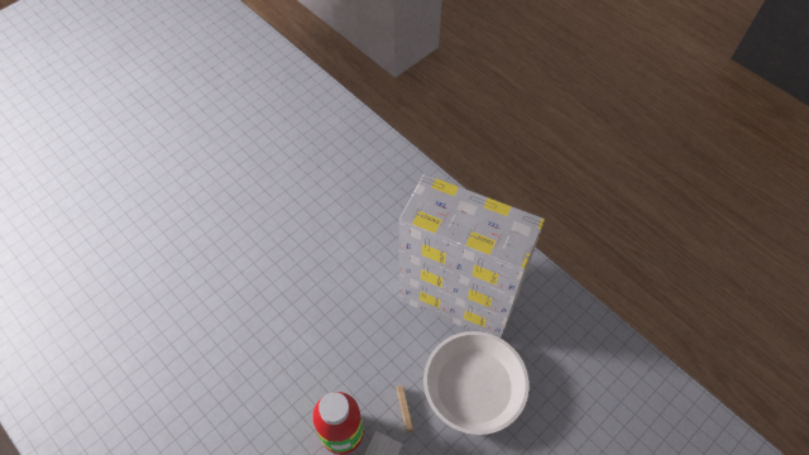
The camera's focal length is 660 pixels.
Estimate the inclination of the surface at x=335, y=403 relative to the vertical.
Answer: 90 deg.
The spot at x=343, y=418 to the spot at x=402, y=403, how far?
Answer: 12 cm.
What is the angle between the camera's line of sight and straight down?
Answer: 30 deg.
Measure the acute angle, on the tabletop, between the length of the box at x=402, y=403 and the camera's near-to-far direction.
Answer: 13 deg.
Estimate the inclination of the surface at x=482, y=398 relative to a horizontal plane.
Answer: 0 deg.
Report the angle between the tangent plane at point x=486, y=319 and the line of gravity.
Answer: 0 deg.
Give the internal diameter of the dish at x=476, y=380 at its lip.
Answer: 11 cm.
